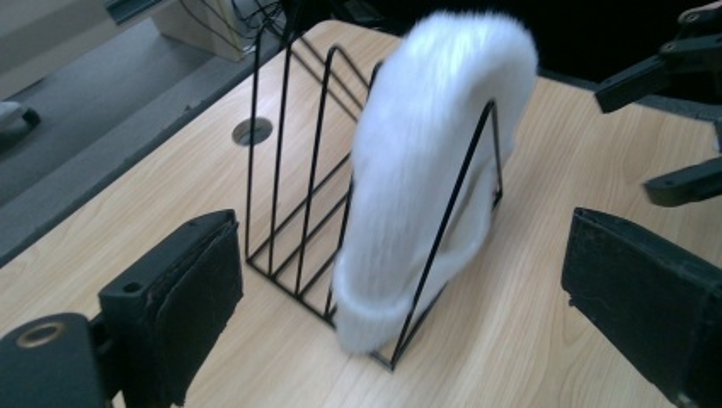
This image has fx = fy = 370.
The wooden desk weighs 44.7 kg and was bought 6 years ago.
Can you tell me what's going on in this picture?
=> A fuzzy white knitted item, which looks like a hat, is tucked into a black wire rack on a light wood desk, with black gripper parts at the edges of the view.
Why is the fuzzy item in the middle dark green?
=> It's white, not dark green.
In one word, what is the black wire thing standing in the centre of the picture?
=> Rack
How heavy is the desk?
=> 44.7 kg
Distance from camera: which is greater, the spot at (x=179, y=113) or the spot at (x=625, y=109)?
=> the spot at (x=179, y=113)
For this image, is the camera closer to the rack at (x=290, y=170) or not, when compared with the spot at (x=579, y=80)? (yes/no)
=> yes
